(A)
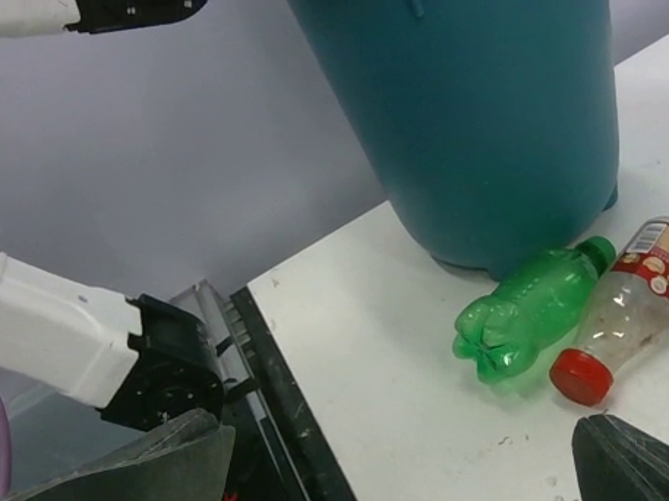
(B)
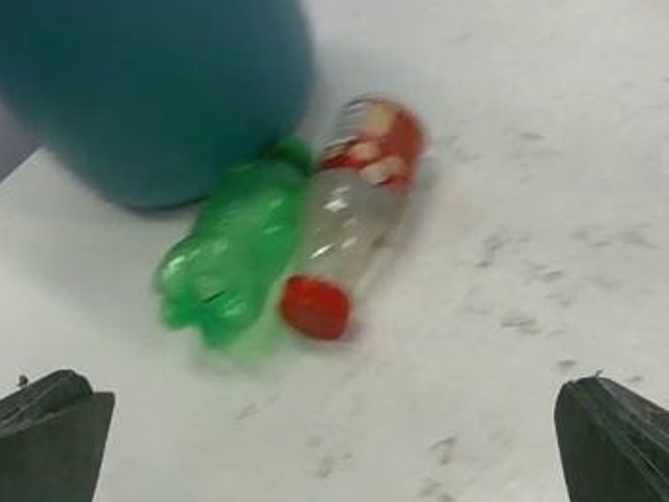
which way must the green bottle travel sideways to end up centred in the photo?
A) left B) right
B
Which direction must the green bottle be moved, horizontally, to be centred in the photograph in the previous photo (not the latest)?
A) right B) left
B
